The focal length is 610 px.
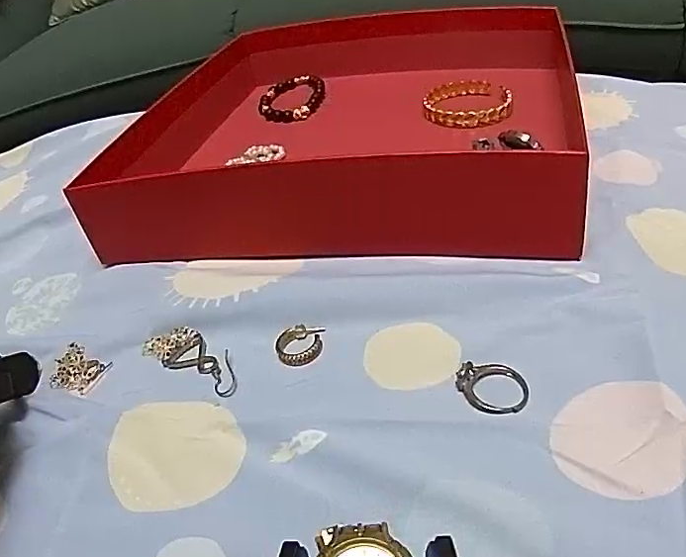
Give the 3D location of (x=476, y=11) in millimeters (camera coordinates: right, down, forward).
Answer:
(91, -194, 399)

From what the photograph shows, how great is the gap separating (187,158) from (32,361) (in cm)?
18.4

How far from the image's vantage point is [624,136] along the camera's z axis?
1.029 ft

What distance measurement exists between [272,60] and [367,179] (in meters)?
0.269

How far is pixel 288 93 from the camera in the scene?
45.0 cm

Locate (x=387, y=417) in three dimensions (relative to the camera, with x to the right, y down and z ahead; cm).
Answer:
(1.4, 4.4, 19.2)

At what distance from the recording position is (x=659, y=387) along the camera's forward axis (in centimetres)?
17.7

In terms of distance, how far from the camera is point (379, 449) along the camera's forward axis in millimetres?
183

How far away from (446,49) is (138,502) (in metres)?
0.369

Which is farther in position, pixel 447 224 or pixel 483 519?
pixel 447 224

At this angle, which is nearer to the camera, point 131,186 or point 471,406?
point 471,406

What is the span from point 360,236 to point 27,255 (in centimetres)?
22.6

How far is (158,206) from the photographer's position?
27.3cm

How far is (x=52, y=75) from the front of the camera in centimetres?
107.4

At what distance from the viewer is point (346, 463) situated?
181 millimetres

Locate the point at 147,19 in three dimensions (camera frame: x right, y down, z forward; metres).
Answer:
(-0.363, -0.505, 1.044)

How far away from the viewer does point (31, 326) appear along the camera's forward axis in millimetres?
286

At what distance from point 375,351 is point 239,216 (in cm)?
9.2

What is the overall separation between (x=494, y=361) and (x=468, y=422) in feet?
0.091

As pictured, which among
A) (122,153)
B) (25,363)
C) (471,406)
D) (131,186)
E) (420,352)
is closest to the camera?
(471,406)

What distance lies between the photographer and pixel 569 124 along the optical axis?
0.953 ft

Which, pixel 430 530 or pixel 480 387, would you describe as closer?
pixel 430 530

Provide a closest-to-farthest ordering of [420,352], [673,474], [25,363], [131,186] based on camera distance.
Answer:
[673,474]
[420,352]
[25,363]
[131,186]
